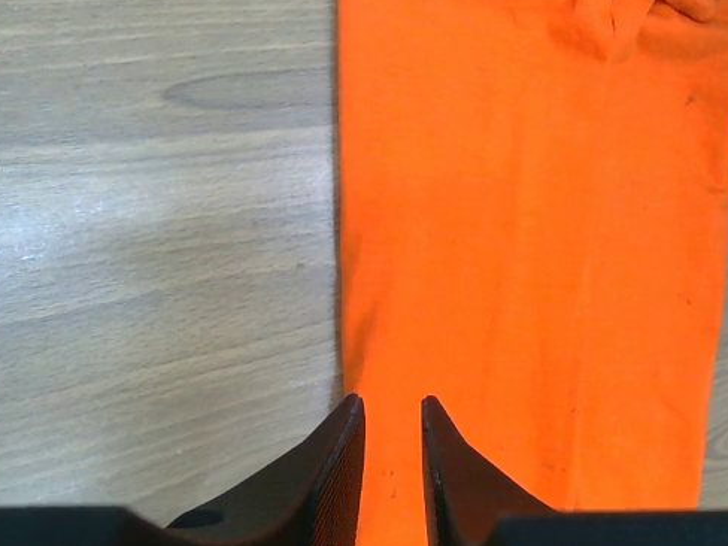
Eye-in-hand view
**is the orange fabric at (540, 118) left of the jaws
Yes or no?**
no

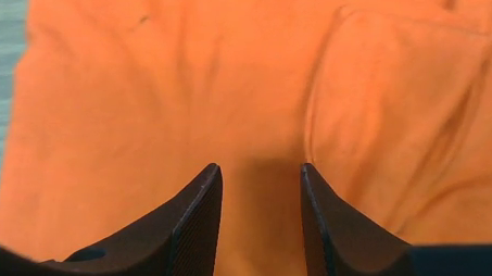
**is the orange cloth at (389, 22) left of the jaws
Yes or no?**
no

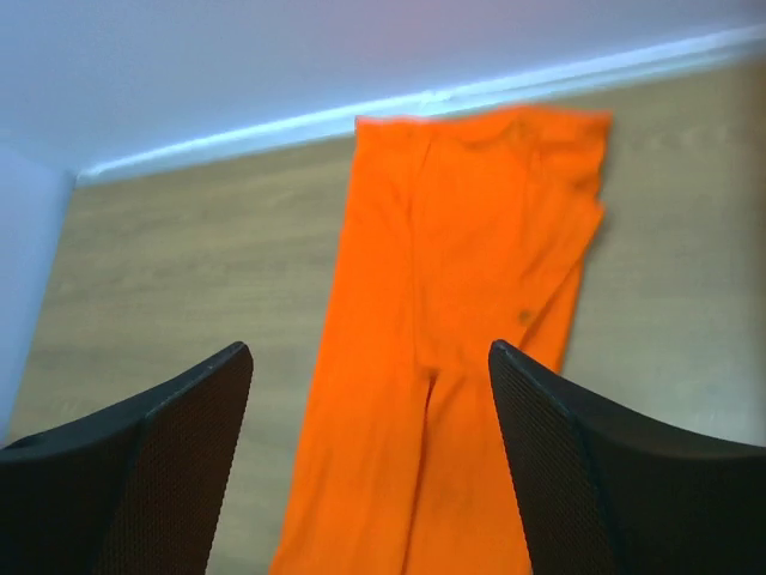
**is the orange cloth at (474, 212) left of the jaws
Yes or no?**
no

